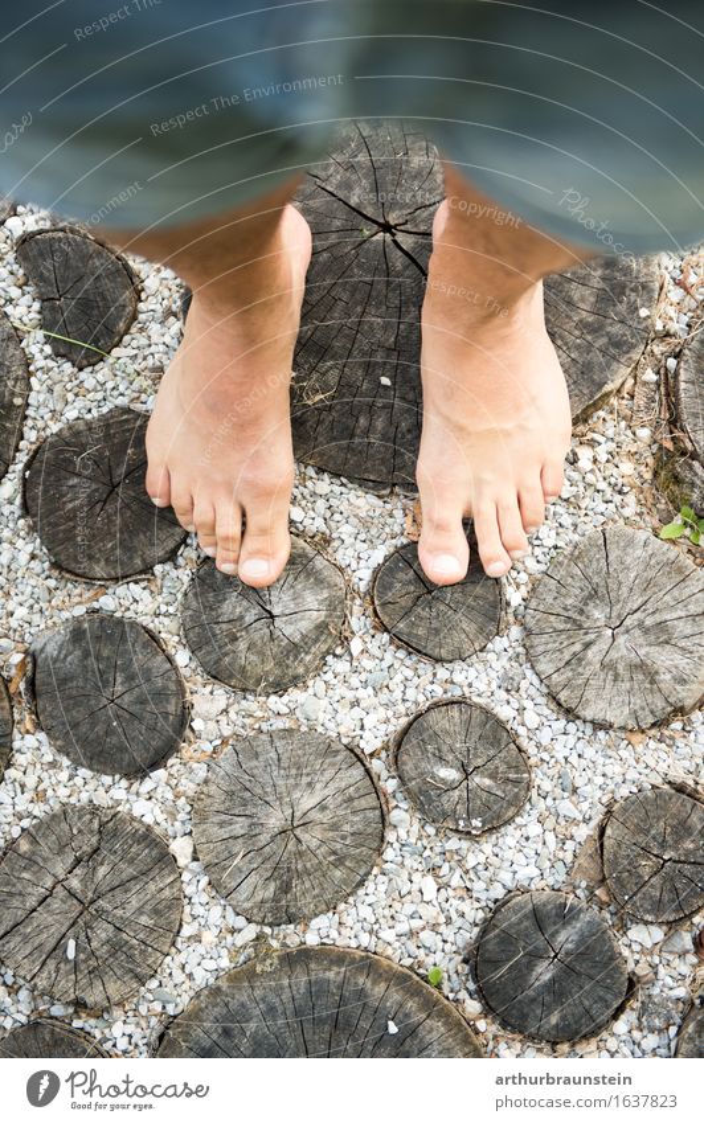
Prompt: Which has the larger distance to the camera, pixel [143, 786] or pixel [633, 109]?
(A) pixel [143, 786]
(B) pixel [633, 109]
Response: A

Prompt: What depth would a depth sensor at the camera report for the round wood disc at [364, 304]?
(A) 167.6 inches
(B) 81.2 inches
(C) 39.4 inches
(D) 345.5 inches
Response: C

Prompt: Taking 100 inches as the threshold, is pixel [187, 561] beyond it from the camera?
(A) No
(B) Yes
Response: A

Prompt: I want to know how far pixel [242, 632] is from the camera.
(A) 79.2 inches
(B) 38.6 inches
(C) 162.7 inches
Response: B

